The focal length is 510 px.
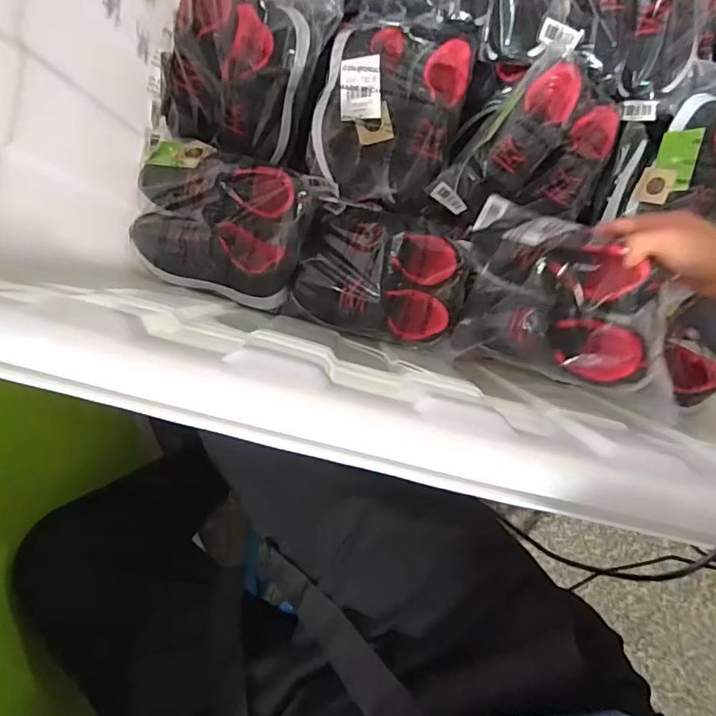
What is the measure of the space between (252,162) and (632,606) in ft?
3.657

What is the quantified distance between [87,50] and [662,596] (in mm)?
1329

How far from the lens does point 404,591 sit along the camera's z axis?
0.391m

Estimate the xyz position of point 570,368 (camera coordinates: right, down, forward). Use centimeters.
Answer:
(22.7, 1.1, 54.9)

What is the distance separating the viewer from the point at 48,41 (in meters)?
0.473

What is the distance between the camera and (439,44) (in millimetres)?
665

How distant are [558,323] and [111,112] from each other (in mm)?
560

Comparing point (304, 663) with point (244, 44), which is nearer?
point (304, 663)

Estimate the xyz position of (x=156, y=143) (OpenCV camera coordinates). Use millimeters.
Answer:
(-266, -283, 681)

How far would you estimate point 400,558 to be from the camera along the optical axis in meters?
0.394

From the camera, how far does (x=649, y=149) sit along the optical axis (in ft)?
2.276

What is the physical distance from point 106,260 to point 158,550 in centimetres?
36.8

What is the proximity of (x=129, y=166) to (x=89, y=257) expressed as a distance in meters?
0.158

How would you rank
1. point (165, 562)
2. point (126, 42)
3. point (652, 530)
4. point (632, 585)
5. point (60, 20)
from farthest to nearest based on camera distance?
point (632, 585), point (165, 562), point (126, 42), point (60, 20), point (652, 530)

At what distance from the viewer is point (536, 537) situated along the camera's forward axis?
1036 mm

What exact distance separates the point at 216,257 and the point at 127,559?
0.387m

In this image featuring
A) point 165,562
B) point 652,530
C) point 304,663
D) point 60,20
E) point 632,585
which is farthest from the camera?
point 632,585

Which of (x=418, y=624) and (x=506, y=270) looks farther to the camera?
(x=506, y=270)

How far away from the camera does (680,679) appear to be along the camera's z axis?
3.589 feet

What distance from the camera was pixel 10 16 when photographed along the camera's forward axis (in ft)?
1.407

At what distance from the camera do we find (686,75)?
2.164ft

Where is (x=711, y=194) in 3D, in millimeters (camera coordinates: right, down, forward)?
(441, -204, 641)

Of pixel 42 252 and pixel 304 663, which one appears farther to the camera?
pixel 42 252
